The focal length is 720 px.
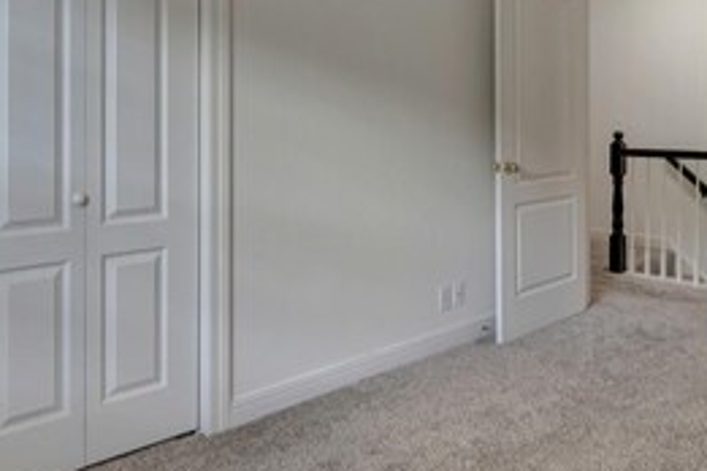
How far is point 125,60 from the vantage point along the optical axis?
2.51 meters

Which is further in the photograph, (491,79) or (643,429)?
(491,79)

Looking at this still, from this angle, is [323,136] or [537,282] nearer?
[323,136]

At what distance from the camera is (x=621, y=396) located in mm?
2979

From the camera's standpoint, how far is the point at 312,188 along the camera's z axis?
3.01 meters

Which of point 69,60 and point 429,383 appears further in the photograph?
point 429,383

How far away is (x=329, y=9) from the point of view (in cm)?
293

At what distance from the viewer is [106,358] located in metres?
2.66

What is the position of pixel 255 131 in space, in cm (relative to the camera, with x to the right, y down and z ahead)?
(-35, -42, 281)

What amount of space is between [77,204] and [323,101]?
993 mm

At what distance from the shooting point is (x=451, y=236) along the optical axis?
358 centimetres

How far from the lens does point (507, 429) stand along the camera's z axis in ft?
9.09

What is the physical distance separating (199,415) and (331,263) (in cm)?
74

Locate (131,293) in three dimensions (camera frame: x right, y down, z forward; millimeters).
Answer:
(-726, 170, 2675)

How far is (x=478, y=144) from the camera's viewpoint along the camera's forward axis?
3.60m

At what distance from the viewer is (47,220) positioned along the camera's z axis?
8.10ft

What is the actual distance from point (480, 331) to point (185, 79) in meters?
2.00

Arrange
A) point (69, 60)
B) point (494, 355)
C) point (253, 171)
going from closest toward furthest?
1. point (69, 60)
2. point (253, 171)
3. point (494, 355)

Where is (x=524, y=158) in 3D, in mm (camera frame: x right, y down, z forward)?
(911, -411, 3663)

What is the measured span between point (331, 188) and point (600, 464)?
1.46m

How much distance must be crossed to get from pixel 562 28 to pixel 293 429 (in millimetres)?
2434

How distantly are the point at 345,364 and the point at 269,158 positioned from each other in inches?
38.0

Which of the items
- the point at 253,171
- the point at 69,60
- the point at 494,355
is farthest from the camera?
the point at 494,355
